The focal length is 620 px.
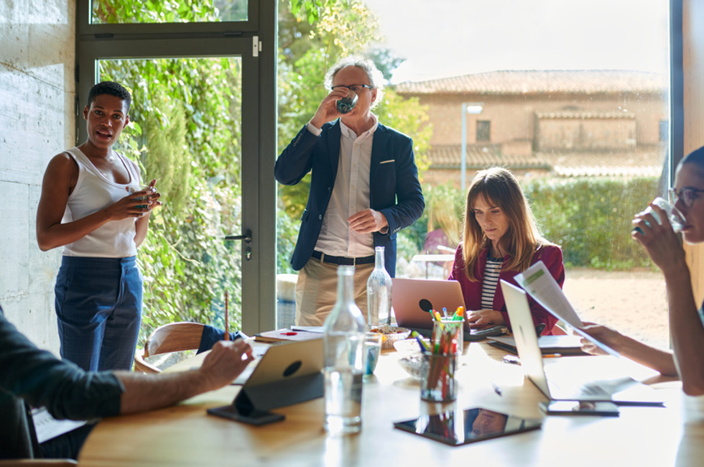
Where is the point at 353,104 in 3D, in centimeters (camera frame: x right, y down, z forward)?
(1, -58, 278)

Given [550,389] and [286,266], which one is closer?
[550,389]

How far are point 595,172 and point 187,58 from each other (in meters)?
2.47

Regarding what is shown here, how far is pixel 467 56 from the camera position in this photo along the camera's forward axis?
364 centimetres

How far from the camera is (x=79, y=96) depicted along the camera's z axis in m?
3.61

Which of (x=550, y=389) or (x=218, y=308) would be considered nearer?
(x=550, y=389)

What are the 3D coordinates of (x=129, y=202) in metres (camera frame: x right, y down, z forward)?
(-0.87, -0.12, 2.43)

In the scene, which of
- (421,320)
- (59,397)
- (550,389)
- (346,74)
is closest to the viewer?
(59,397)

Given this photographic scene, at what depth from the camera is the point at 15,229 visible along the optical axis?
2.97 meters

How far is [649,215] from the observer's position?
1461mm

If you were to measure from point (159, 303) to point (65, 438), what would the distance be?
2.36 metres

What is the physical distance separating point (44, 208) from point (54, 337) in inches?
47.8

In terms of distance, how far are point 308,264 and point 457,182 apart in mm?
1259

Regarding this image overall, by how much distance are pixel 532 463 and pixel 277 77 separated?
3020 millimetres

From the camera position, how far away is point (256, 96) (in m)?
3.55

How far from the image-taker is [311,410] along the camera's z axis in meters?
1.23

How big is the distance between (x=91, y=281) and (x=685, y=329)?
6.78 ft

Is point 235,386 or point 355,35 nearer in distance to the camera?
point 235,386

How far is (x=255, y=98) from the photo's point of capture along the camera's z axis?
3549mm

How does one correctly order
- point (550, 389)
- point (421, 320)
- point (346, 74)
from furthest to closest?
point (346, 74)
point (421, 320)
point (550, 389)

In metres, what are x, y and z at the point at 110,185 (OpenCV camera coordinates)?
(-1.00, -0.20, 2.57)

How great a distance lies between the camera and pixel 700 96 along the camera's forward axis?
3381mm

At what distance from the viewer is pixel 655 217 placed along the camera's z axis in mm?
1448
